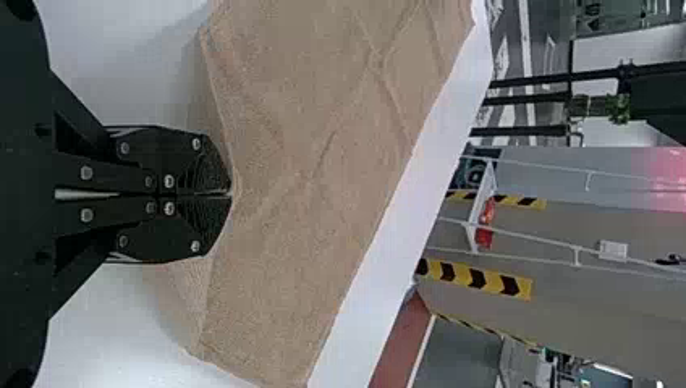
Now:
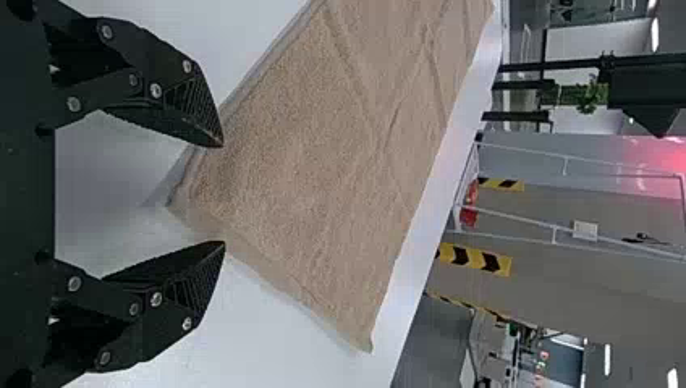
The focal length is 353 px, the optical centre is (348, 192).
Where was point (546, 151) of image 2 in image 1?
[565, 166]
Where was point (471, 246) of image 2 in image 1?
[488, 268]
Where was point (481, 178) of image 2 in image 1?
[498, 196]
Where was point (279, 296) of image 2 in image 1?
[162, 348]
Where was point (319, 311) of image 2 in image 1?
[225, 360]
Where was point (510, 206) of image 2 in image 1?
[531, 225]
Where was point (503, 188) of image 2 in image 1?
[523, 206]
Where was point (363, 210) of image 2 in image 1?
[284, 248]
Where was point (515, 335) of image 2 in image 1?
[551, 361]
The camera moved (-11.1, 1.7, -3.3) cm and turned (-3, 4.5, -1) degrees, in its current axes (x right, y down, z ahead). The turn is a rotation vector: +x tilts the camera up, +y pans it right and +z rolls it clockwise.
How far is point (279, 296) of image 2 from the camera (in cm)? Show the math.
Same point in image 1: (162, 348)
Lens distortion: small
Corrected for the turn = (162, 348) rotated by (3, -4.5, 1) degrees = (127, 329)
Shift in x = 127 - 279 = -152 px
Pixels from centre = 127 - 348 = -221 px
Depth = (focal length · move right - pixels from centre · move ahead) / shift = (353 · (-11.1) - (-221) · (-3.3)) / (-152) = (-3918.3 - 729.3) / (-152) = -4647.6 / (-152) = 30.6 cm
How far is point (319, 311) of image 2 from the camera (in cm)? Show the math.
Same point in image 1: (225, 360)
Lens distortion: small
Corrected for the turn = (225, 360) rotated by (3, -4.5, 1) degrees = (193, 340)
Shift in x = 193 - 319 = -126 px
Pixels from centre = 193 - 348 = -155 px
Depth = (focal length · move right - pixels from centre · move ahead) / shift = (353 · (-11.1) - (-155) · (-3.3)) / (-126) = (-3918.3 - 511.5) / (-126) = -4429.8 / (-126) = 35.2 cm
